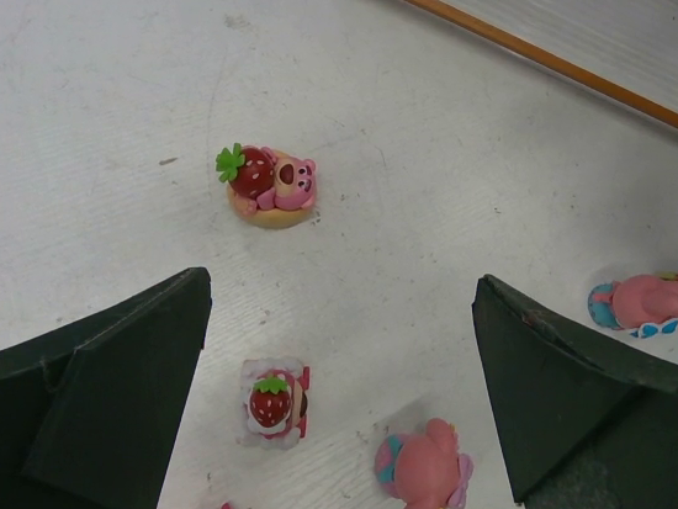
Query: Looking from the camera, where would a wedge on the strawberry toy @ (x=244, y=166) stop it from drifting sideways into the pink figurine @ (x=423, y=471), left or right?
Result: right
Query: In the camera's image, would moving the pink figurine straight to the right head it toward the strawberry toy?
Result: no
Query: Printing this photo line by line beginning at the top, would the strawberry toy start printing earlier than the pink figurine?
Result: yes
